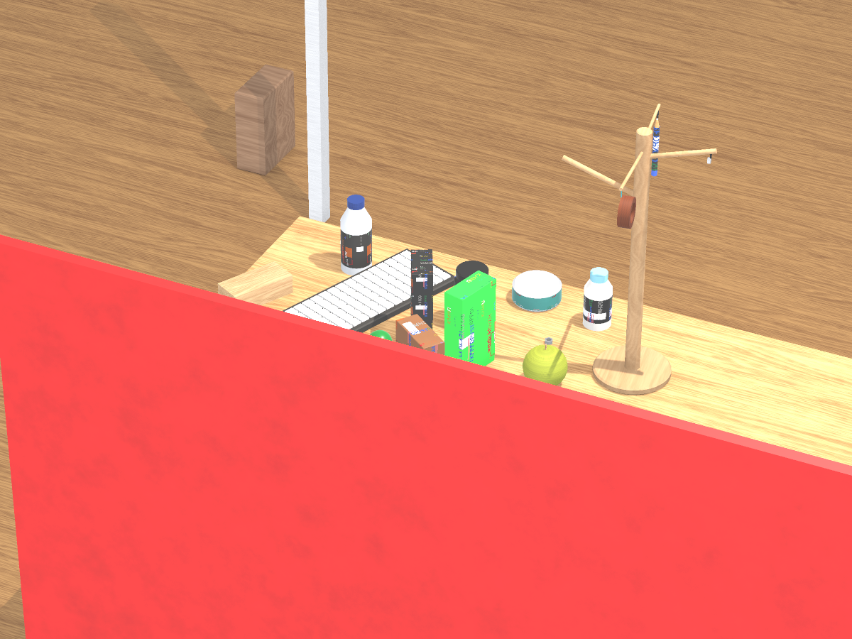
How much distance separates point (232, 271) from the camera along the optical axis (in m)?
6.66

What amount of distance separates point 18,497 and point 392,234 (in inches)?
89.88

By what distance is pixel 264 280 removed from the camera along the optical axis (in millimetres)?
5097

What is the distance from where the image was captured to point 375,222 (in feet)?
22.41

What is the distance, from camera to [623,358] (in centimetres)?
494.7

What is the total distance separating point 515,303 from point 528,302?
3.3 centimetres

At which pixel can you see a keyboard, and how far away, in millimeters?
(368,295), 5097 millimeters

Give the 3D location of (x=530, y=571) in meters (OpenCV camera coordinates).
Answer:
(0.147, 0.358, 4.235)

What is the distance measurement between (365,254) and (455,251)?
1579mm

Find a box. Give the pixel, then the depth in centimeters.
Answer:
(422, 285), 491.1 centimeters

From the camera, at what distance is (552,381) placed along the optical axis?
486.7 centimetres

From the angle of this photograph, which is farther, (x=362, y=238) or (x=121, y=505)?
(x=362, y=238)

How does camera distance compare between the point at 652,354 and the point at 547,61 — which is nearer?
the point at 652,354

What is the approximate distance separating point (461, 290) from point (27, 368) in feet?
2.51

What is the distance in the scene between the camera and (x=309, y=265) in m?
5.20

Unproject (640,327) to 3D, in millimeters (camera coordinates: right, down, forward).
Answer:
(349, 13, 4875)

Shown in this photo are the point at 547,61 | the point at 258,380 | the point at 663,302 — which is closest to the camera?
the point at 258,380

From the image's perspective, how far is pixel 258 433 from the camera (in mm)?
4329

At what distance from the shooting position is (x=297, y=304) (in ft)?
16.66
